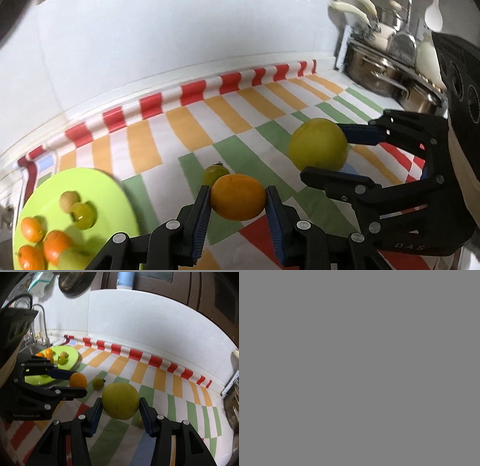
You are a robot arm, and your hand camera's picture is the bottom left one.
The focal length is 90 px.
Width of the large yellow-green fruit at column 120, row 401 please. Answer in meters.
Somewhere near 0.045 metres.
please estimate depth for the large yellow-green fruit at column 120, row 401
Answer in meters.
Somewhere near 0.096 metres.
